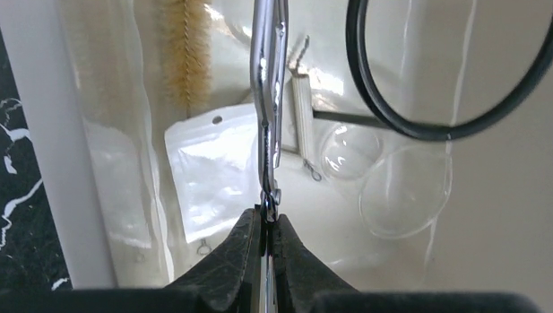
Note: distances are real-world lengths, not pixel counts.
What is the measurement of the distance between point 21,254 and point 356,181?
230 mm

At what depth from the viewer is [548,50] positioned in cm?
13.5

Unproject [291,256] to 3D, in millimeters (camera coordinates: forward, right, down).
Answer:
(95, 4, 25)

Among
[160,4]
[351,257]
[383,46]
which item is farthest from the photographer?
[351,257]

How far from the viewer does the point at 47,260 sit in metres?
0.25

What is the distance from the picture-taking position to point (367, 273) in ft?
1.01

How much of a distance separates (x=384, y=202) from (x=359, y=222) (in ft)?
0.08

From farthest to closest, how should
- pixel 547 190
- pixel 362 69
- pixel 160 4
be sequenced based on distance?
pixel 160 4
pixel 547 190
pixel 362 69

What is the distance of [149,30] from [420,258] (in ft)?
0.82

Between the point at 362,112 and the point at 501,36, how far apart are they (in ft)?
0.29

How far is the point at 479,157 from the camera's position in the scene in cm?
23.1

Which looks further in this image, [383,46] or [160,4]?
[383,46]

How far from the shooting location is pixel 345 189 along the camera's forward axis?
28.2 centimetres

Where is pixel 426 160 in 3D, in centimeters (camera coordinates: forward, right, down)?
(28.8, 11.1, 0.3)

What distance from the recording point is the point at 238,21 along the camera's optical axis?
221 mm

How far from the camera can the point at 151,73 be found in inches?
8.61

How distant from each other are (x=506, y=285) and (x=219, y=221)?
6.96 inches

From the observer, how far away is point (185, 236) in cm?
25.6

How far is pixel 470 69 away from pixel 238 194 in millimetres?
159

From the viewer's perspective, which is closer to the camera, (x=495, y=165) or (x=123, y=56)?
(x=123, y=56)

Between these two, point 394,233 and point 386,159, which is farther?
point 394,233

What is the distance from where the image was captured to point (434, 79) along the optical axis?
0.823 ft

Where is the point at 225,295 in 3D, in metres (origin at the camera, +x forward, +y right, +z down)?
(0.069, -0.009, 0.025)
